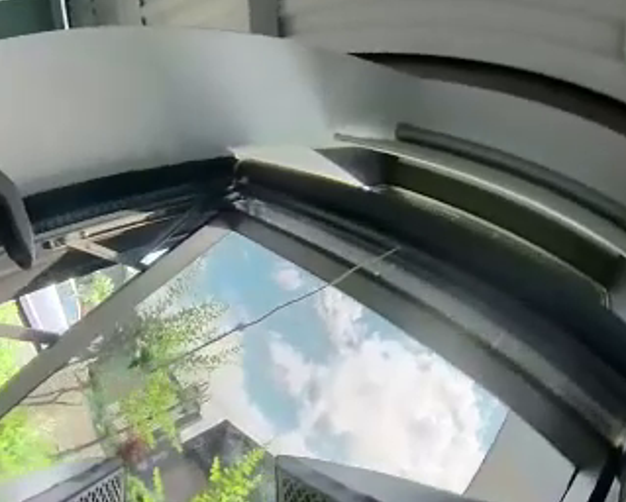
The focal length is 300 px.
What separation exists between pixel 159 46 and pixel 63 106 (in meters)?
0.18

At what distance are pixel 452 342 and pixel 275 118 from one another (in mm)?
533

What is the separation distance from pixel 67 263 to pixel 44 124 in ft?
0.76

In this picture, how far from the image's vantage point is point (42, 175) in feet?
1.06

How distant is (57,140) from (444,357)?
1.953 ft

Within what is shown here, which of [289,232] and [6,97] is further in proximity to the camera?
[289,232]

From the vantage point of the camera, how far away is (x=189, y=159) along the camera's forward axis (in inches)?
20.54

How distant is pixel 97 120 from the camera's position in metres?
0.37

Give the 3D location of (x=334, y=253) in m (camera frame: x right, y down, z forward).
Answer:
(0.032, 0.004, 0.460)

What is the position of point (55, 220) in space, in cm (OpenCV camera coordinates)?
(-35.6, -6.3, 32.7)

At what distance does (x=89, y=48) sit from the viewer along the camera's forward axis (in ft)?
1.06

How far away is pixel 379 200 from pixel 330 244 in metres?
0.09

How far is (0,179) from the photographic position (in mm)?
178

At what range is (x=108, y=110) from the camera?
377mm

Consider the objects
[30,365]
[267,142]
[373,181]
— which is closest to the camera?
[30,365]

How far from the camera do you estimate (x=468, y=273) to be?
1.141ft

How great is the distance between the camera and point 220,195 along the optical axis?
560 mm

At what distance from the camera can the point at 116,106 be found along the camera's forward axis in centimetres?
38.5

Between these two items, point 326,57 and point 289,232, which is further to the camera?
point 326,57

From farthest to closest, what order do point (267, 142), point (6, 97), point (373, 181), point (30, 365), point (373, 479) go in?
point (373, 181)
point (267, 142)
point (30, 365)
point (6, 97)
point (373, 479)

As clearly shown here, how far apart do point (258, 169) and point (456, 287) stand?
1.226 ft

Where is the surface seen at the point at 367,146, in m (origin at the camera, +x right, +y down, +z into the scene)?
(0.137, -0.248, 0.754)

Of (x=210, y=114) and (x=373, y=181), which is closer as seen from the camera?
(x=210, y=114)
